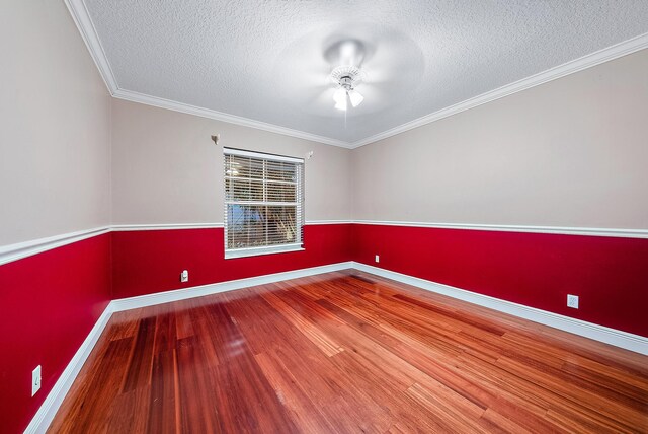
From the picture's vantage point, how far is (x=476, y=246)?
2818mm

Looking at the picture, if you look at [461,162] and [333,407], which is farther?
[461,162]

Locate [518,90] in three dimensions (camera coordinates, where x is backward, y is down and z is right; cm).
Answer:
(-245, -136, 210)

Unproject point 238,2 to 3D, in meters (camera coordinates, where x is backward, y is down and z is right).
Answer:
(-1.51, -1.42, -0.57)

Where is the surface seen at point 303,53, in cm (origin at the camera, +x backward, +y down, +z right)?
(-199, -143, -18)

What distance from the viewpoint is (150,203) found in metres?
2.74

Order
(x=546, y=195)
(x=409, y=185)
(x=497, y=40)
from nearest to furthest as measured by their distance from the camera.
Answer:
(x=497, y=40) < (x=546, y=195) < (x=409, y=185)

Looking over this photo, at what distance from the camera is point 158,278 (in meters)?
2.79

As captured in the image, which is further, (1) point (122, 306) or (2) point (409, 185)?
(2) point (409, 185)

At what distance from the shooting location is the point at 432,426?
47.3 inches

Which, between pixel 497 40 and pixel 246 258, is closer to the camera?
pixel 497 40

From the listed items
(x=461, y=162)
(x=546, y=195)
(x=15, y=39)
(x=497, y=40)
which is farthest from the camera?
(x=461, y=162)

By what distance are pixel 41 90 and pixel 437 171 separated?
3679 mm

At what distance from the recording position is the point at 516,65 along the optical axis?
2156 mm

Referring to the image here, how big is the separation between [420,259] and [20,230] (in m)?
3.74

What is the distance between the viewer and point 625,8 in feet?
5.06

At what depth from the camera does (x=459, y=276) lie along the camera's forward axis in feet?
9.78

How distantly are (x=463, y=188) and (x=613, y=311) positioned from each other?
1682 mm

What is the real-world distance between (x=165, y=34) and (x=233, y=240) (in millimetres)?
2413

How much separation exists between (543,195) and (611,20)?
1376 millimetres

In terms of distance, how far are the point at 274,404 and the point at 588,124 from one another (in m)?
3.39

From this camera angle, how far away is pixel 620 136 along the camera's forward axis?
6.30 feet

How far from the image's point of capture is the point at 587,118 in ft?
6.76
